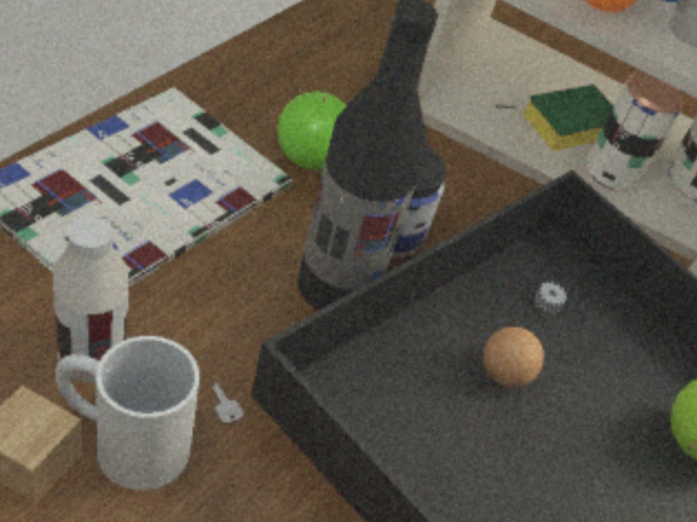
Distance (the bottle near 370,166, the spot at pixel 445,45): 0.369 meters
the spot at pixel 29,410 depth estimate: 0.690 meters
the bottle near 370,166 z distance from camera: 0.729 meters
